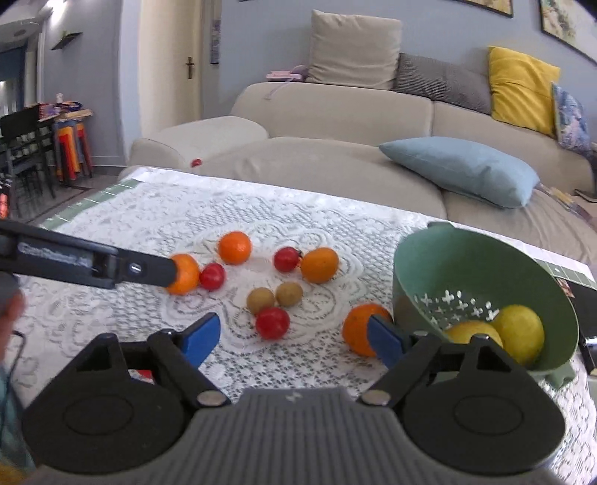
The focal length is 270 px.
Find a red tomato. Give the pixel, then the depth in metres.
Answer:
[272, 323], 0.241 metres

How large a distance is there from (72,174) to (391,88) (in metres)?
2.691

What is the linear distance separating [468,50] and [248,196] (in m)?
1.357

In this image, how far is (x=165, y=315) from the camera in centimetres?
26.7

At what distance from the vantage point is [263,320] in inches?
9.60

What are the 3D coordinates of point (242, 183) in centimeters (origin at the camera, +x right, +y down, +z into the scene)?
(-11.8, -15.5, 62.0)

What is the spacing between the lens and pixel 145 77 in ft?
6.259

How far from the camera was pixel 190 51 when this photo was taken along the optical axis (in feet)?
7.533

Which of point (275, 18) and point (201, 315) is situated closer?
point (201, 315)

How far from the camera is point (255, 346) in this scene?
0.798 ft

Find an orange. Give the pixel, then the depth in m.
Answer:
[358,328], 0.224 m

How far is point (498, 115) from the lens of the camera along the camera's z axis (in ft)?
2.993

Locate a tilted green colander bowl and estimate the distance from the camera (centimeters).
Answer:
(422,269), 27.9 centimeters

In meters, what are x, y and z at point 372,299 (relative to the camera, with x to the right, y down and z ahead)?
(0.087, 0.054, 0.302)

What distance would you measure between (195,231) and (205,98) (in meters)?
2.870

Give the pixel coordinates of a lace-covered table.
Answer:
[149, 209]

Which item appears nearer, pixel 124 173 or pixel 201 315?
pixel 201 315

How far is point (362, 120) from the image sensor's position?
1129mm

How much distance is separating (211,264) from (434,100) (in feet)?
4.137

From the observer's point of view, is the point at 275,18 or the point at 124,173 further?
the point at 275,18

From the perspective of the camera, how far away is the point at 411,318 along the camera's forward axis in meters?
0.182
